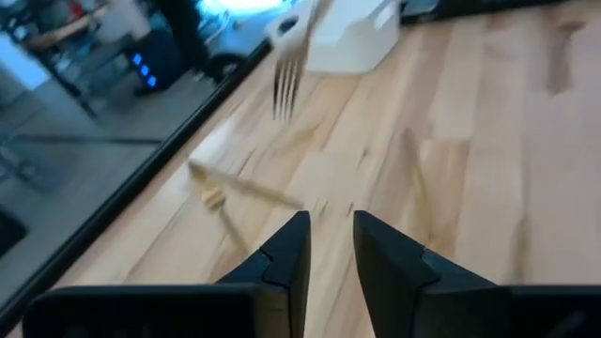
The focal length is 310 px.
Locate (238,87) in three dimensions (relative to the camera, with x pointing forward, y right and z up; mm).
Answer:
(578, -124, 160)

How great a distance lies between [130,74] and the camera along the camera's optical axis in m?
3.291

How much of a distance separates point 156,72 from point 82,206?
158.3 cm

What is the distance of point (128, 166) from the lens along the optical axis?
2306 millimetres

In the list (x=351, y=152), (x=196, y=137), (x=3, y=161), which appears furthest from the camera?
(x=3, y=161)

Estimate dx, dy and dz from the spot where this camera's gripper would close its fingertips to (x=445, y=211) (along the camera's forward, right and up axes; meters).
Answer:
(0.150, 0.111, -0.015)

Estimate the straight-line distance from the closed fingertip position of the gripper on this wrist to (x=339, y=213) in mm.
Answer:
188

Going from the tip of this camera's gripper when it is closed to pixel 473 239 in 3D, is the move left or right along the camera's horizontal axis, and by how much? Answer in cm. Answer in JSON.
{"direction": "right", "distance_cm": 12.2}

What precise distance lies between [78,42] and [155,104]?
881 millimetres

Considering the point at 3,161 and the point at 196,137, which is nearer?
the point at 196,137

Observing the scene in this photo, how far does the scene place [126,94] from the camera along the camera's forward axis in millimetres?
3469

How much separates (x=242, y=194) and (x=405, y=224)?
18.7 centimetres

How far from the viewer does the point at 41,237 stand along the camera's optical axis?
200.7 centimetres

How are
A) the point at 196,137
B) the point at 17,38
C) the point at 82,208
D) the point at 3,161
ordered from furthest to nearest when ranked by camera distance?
the point at 17,38, the point at 3,161, the point at 82,208, the point at 196,137

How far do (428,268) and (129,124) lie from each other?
10.823 feet

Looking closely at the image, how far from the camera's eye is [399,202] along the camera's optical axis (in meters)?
0.281

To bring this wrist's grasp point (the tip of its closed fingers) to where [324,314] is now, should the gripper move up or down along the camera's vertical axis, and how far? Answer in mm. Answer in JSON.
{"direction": "down", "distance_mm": 90}

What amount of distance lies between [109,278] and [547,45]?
1.914 ft

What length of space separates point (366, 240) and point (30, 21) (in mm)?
3865

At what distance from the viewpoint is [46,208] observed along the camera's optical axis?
224.9cm

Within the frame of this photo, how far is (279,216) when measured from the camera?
31.7 centimetres

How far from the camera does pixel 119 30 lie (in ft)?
9.605

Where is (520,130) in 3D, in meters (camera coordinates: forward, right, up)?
(0.293, 0.211, 0.040)

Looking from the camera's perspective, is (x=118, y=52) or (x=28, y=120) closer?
(x=118, y=52)

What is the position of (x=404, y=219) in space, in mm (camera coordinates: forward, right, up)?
(267, 88, -41)

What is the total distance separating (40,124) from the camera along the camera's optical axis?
354.3 cm

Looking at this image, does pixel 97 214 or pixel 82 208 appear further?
pixel 82 208
